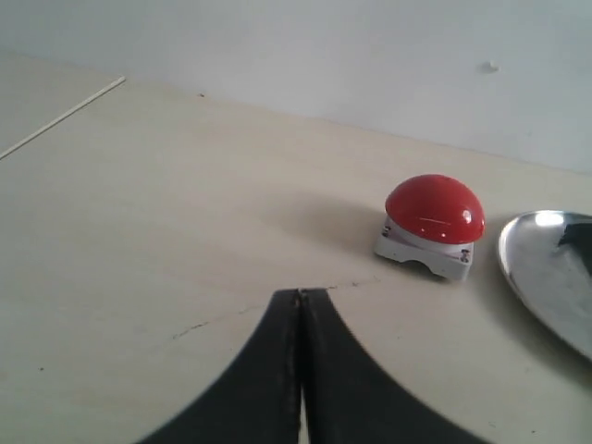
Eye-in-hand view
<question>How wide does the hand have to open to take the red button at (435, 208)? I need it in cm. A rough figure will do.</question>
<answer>9 centimetres</answer>
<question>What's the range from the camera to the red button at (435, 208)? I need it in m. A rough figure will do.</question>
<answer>0.41 metres</answer>
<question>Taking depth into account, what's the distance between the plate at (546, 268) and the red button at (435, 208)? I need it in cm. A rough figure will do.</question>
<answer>15 centimetres</answer>
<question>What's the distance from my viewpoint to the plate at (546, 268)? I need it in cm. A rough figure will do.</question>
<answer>45 centimetres</answer>
